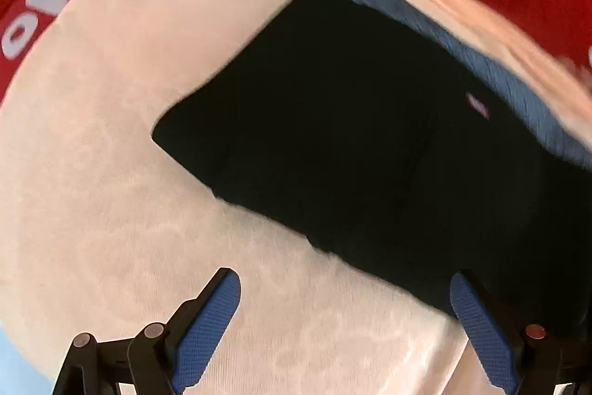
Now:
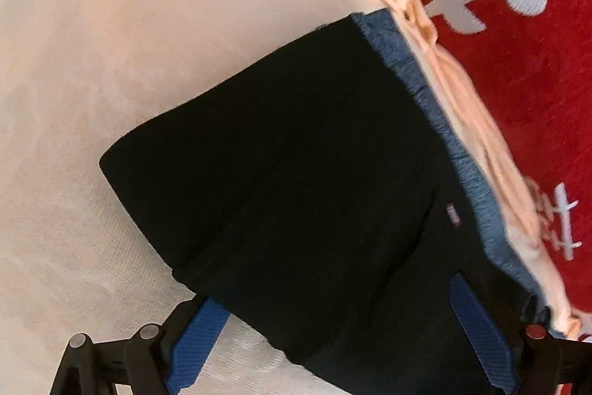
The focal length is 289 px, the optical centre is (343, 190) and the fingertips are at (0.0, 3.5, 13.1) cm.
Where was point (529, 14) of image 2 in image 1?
out of view
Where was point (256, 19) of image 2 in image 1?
[243, 16]
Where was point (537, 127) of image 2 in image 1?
[538, 3]
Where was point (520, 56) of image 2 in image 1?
out of view
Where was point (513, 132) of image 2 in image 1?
[522, 18]
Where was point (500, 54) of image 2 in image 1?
out of view
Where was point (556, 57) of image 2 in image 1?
out of view
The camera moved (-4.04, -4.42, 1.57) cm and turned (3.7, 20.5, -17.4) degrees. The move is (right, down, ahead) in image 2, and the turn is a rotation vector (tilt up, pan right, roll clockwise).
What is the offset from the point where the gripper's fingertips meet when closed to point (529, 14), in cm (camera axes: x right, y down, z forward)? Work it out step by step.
Same point in image 1: out of view, so can't triangulate
Estimated depth ≈ 15.8 cm
Right of the camera ≈ 14.5 cm
Down from the camera ≈ -13.7 cm
From the fingertips = (right, down, depth) - fingertips = (14.5, -13.7, 15.8) - (0.0, 3.5, 13.1) = (14.5, -17.2, 2.7) cm
If I closed now, would that point be between the fingertips? no
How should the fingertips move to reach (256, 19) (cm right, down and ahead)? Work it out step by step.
Same point in image 1: (243, 16)
Lens distortion: significant, but it mostly cancels in the depth
Without the rotation = (243, 16) rotated by (-3.7, -20.5, 17.4) degrees = (183, -28)
Disparity in x = 183 - 256 = -73 px
Pixels from centre = 183 - 343 = -160 px
Depth = (focal length * move right - pixels from centre * move ahead) / disparity = (289 * (-4.04) - (-160) * 1.57) / (-73) = (-1167.56 - (-251.2)) / (-73) = -916.36 / (-73) = 12.6 cm
Right of the camera ≈ -4.5 cm
Down from the camera ≈ -8.9 cm
From the fingertips = (right, down, depth) - fingertips = (-4.5, -8.9, 12.6) - (0.0, 3.5, 13.1) = (-4.5, -12.4, -0.5) cm
If I closed now, would that point be between the fingertips? no
